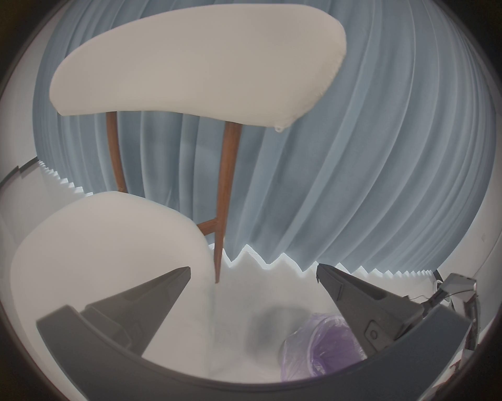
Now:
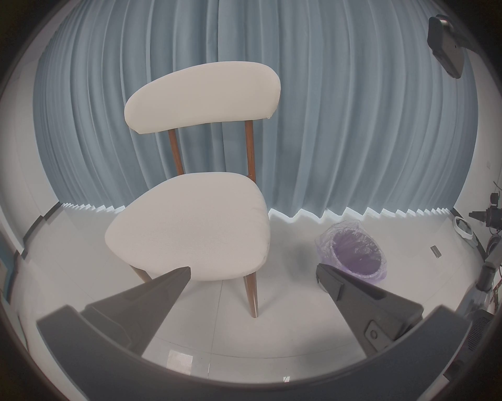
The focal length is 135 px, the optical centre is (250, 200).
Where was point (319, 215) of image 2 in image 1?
[303, 268]
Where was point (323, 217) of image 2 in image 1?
[308, 270]
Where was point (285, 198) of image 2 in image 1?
[267, 242]
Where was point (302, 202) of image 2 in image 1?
[286, 247]
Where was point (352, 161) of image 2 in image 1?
[366, 217]
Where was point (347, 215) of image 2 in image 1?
hidden
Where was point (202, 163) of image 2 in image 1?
[166, 170]
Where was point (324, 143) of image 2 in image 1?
[341, 187]
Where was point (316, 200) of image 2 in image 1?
[305, 252]
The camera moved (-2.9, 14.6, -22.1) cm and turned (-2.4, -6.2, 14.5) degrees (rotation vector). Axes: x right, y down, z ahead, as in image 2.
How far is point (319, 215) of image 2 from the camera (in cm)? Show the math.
Match in image 1: (303, 268)
Lens distortion: too large to triangulate
Depth by eye ≈ 84.5 cm
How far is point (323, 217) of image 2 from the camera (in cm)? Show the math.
Match in image 1: (308, 270)
Lens distortion: too large to triangulate
Depth by eye ≈ 89.3 cm
